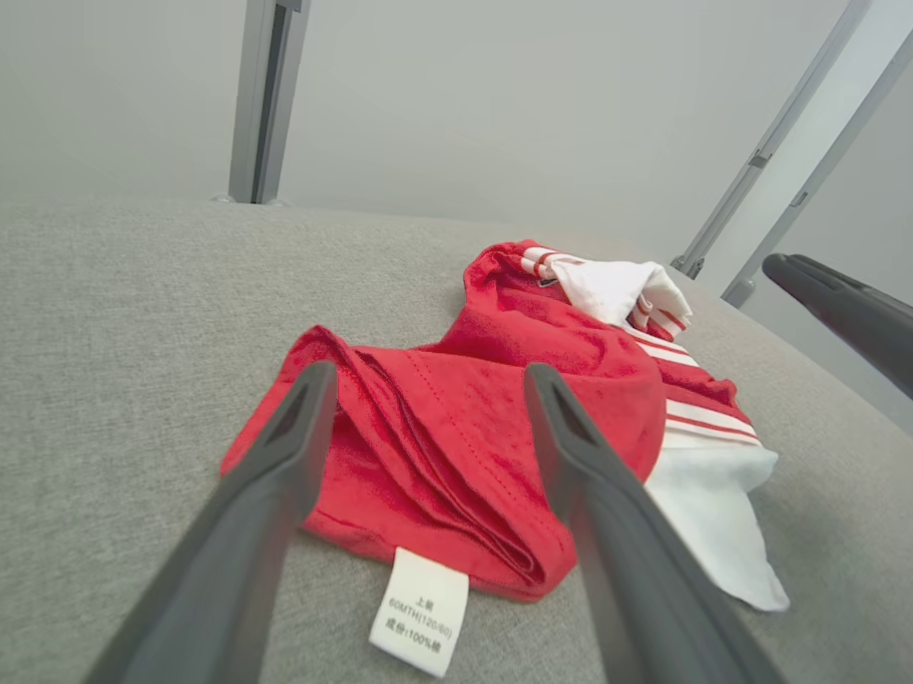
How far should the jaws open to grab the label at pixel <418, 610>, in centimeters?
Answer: 2.6cm
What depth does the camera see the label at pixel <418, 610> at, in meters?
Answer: 0.146m
